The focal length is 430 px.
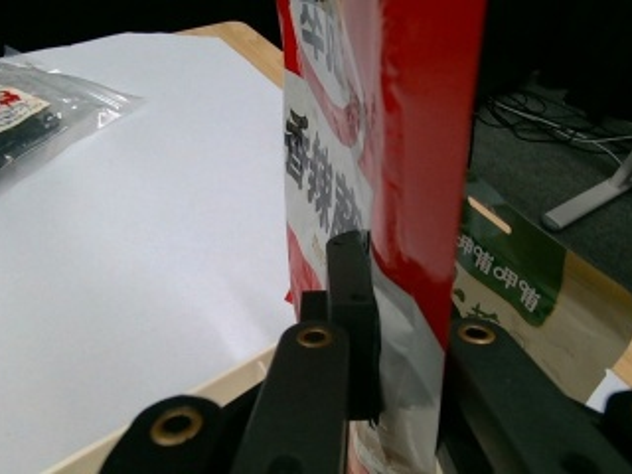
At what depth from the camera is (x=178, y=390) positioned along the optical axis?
11.04 inches

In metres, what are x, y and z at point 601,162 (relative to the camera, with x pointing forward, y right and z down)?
(1.590, 1.090, -0.283)

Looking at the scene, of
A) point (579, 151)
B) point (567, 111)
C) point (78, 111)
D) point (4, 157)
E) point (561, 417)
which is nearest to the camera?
point (561, 417)

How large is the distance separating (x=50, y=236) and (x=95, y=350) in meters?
0.122

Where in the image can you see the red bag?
[388,149]

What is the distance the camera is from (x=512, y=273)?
6.81 inches

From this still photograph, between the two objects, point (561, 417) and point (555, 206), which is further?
point (555, 206)

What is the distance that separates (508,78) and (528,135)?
0.880 ft

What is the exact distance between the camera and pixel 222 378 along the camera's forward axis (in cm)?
23.4

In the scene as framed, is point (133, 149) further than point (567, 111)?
No

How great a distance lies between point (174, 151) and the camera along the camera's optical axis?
0.442 metres

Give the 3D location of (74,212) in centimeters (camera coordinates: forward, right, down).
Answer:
(37.8, -20.9, -2.1)

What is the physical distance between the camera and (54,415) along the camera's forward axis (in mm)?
266

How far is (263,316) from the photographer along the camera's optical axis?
1.048ft

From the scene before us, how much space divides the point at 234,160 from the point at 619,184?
150.6cm

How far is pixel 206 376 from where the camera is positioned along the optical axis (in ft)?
0.942

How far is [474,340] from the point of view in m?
0.073

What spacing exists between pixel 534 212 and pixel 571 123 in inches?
24.06
